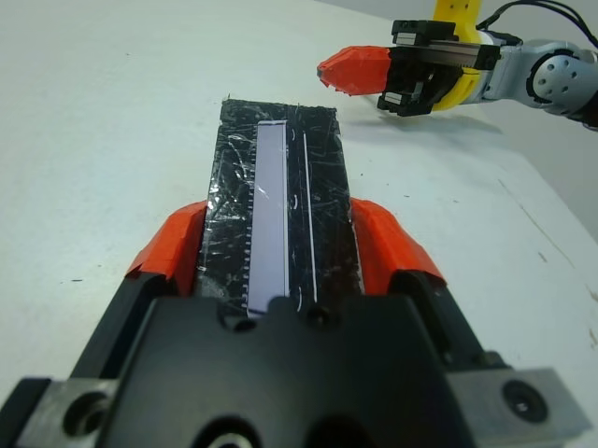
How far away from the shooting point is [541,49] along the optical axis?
21.9cm

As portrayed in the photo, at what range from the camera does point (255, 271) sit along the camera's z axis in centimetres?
10.1

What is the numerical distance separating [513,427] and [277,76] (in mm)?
301

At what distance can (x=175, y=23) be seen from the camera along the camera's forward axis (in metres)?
0.32

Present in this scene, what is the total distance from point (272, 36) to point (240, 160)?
1.036 ft

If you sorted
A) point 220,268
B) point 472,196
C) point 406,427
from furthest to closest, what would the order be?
point 472,196
point 220,268
point 406,427

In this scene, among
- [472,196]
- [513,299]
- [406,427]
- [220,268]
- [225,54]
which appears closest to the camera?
[406,427]

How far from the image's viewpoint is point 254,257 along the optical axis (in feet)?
0.34

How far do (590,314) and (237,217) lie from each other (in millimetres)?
192

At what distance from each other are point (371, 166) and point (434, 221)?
57 mm

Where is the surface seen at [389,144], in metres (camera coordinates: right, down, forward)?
(0.086, -0.073, 0.225)

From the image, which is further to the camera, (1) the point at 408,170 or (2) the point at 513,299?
(1) the point at 408,170

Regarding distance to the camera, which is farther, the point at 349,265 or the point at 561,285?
the point at 561,285

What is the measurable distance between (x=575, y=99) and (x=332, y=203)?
0.898ft

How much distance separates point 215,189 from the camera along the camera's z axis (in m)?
0.12

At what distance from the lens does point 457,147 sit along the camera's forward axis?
0.25m

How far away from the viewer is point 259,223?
0.363 feet

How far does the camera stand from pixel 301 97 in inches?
10.02

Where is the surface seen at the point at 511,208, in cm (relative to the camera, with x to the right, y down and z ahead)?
(16.2, -1.9, 19.7)

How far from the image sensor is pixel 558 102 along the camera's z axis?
234 millimetres

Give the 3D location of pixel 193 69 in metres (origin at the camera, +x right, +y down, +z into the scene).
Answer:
(-0.078, -0.147, 0.249)

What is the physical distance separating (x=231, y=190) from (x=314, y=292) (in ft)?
0.18

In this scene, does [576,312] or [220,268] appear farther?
[576,312]
